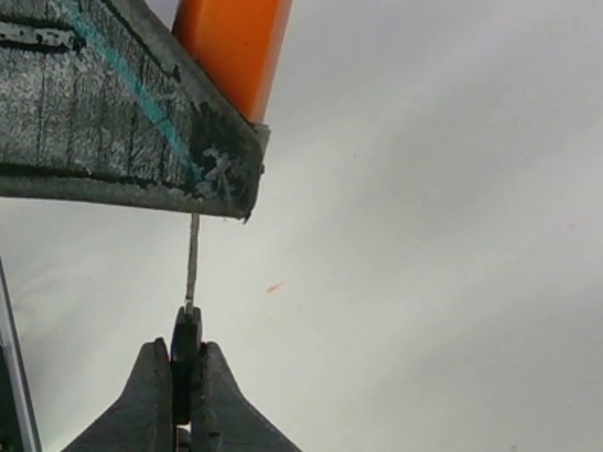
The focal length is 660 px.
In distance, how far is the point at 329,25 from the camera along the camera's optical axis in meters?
0.51

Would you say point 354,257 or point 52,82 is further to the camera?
point 354,257

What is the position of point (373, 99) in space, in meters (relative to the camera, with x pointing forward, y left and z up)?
(0.460, -0.046, 0.083)

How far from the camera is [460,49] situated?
450mm

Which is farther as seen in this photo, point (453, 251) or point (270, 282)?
point (270, 282)

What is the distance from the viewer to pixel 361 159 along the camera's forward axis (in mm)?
440

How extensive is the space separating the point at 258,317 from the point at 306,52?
0.689 feet

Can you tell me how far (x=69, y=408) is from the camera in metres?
0.44

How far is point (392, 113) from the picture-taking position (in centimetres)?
44.8

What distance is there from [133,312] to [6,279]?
6.03 inches

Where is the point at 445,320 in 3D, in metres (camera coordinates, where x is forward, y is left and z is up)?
(0.367, -0.075, -0.051)

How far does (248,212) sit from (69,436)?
0.39 meters

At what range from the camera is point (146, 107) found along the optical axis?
9.9cm

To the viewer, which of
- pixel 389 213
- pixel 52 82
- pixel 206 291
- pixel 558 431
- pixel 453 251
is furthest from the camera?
pixel 206 291

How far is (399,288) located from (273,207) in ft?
0.36

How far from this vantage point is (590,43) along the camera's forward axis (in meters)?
0.41

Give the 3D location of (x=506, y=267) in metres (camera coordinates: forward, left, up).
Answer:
(0.369, -0.106, -0.023)

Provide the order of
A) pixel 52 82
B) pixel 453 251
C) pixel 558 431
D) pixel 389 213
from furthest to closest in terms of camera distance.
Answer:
pixel 389 213 > pixel 453 251 > pixel 558 431 > pixel 52 82

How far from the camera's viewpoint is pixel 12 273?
53.3 cm

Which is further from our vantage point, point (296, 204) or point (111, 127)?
point (296, 204)

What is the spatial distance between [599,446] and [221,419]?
0.27 m

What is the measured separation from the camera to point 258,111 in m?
0.11

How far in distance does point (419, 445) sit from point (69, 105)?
0.956ft
